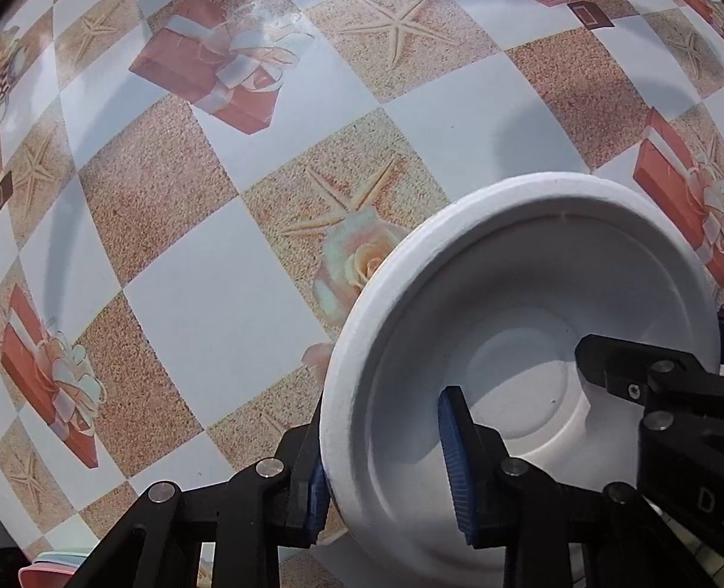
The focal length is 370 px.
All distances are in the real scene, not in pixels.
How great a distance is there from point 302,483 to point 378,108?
0.408 ft

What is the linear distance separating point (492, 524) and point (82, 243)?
0.180 meters

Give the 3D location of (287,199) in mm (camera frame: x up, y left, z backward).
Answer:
(34, 27, -127)

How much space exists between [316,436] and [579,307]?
0.314 feet

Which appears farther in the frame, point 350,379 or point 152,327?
point 152,327

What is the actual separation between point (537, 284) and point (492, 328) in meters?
0.022

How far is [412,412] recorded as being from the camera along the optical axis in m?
0.114

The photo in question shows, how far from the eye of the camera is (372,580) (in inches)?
5.03

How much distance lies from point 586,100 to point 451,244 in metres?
0.119

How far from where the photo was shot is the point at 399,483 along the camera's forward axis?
0.325ft

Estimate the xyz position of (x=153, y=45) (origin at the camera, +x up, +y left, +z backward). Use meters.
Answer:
(0.121, 0.104, -0.127)

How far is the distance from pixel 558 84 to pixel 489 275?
0.326 ft

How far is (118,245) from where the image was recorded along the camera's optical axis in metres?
0.128

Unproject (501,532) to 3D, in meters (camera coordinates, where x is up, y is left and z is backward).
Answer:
(-0.047, -0.027, -0.058)

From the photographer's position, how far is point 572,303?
0.112 m

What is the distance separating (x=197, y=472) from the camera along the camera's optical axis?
0.128 meters

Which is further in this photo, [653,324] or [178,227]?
[178,227]

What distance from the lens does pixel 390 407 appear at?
10.6 centimetres

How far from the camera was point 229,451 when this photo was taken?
12.8 cm

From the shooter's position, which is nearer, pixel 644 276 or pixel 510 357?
pixel 644 276

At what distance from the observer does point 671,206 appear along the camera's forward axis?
4.89 inches
